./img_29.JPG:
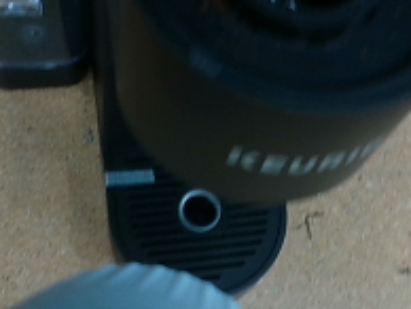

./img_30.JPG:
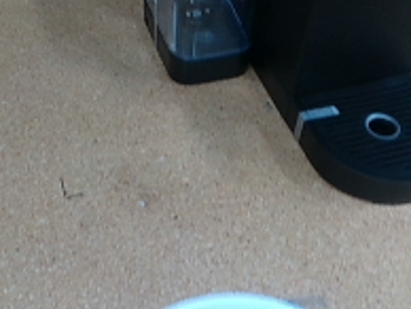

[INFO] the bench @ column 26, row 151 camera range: 520 millimeters
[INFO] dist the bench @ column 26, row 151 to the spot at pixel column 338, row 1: 268 millimeters
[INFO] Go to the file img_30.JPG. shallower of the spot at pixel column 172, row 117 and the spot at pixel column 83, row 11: the spot at pixel column 172, row 117
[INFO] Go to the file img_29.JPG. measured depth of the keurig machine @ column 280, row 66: 200 millimeters
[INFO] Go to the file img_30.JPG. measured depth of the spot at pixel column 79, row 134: 536 millimeters
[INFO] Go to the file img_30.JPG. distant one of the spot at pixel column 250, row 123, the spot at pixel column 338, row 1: the spot at pixel column 250, row 123
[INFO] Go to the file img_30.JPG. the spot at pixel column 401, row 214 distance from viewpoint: 504 millimeters
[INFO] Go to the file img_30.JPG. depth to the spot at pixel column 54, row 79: 579 millimeters
